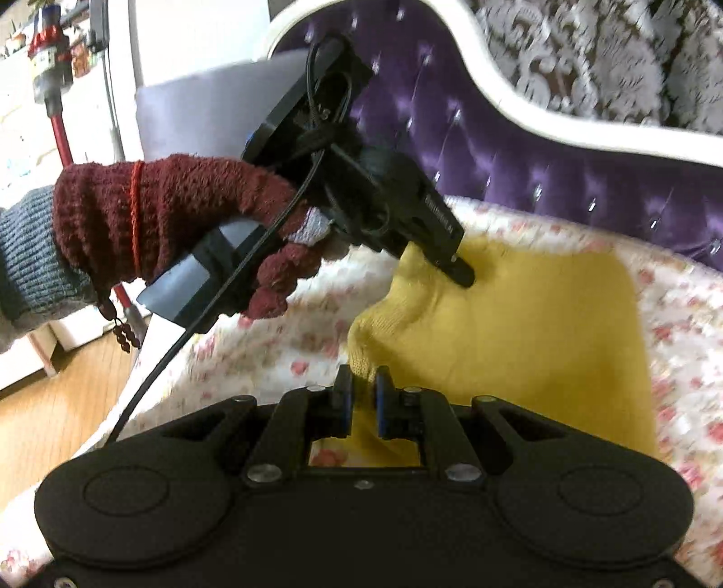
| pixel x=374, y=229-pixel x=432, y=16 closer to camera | Pixel x=374, y=229 |
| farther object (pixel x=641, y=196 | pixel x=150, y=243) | Pixel x=641, y=196 |
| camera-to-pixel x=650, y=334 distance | 202 millimeters |
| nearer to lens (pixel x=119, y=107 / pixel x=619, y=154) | Pixel x=619, y=154 |
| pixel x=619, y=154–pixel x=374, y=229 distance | 408 millimeters |
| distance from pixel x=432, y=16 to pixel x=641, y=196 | 474 millimeters |
